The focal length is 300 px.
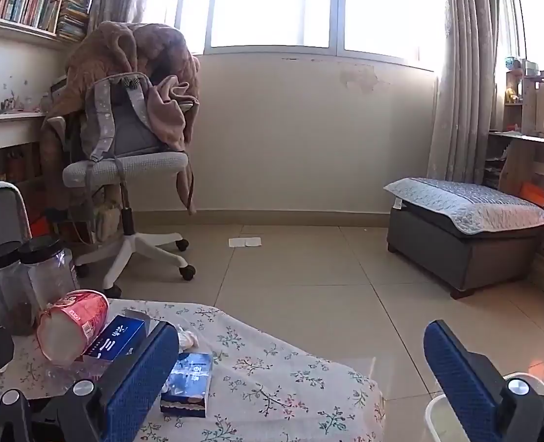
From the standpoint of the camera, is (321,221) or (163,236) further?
(321,221)

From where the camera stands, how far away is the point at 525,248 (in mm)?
986

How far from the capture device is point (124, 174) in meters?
0.899

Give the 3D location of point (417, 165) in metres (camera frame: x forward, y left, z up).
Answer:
(1.732, -0.907, 0.363)

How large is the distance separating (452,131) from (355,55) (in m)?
0.722

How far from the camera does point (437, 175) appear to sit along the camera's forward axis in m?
1.489

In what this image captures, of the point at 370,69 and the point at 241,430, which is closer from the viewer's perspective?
the point at 241,430

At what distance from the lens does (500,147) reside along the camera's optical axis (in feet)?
4.462

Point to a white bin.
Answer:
[445,439]

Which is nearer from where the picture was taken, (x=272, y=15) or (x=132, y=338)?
(x=132, y=338)

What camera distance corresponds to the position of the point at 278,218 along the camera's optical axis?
6.057 ft

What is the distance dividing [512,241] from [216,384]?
121.7 centimetres

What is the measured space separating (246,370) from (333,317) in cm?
60.3

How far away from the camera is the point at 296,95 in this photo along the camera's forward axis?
1658 millimetres

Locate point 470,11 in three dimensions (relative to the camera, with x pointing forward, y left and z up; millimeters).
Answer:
(1173, -1121, 1295)

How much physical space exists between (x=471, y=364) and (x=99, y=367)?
1.408ft

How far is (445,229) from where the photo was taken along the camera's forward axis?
1026mm

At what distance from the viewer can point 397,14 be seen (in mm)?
1474
